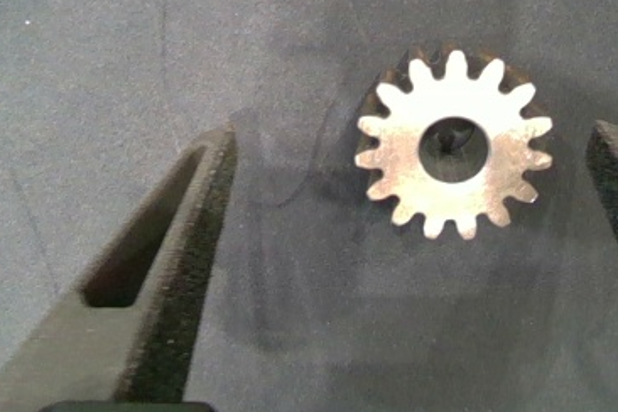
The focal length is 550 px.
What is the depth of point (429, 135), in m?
0.124
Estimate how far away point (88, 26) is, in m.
0.140
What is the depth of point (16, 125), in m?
0.150
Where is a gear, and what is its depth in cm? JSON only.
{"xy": [458, 102], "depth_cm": 10.9}
